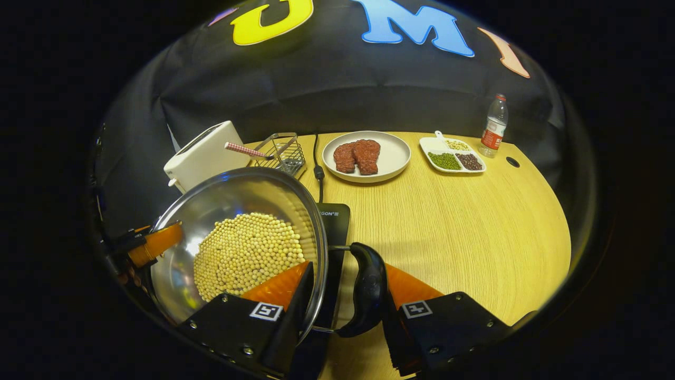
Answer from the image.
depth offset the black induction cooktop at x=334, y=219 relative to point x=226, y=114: -21.1 cm
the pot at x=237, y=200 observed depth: 20.9 cm
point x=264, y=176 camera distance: 18.0 cm
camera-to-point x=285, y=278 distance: 10.5 cm
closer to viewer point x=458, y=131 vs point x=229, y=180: point x=229, y=180
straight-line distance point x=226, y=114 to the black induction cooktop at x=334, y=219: 56.4 cm
